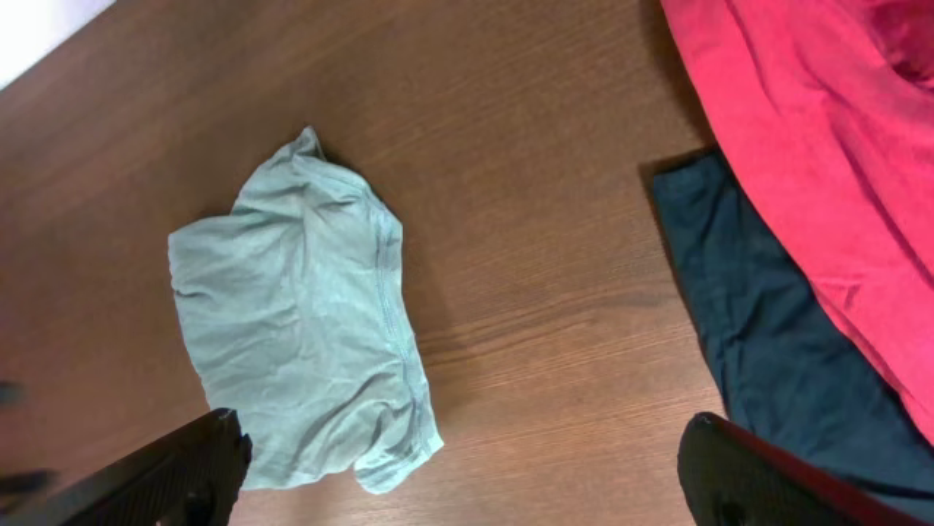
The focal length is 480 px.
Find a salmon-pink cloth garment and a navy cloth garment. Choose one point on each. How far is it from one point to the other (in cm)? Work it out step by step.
Salmon-pink cloth garment: at (812, 67), depth ≈ 26.2 cm
Navy cloth garment: at (809, 396), depth ≈ 29.6 cm
Gap across the image ≈ 19.5 cm
Depth gap = 29.6 - 26.2 = 3.4 cm
Distance = √(gap across the image² + depth gap²) = √(19.5² + 3.4²) = 19.8 cm
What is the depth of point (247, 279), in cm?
40.0
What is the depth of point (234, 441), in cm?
9.2
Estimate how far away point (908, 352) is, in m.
0.266
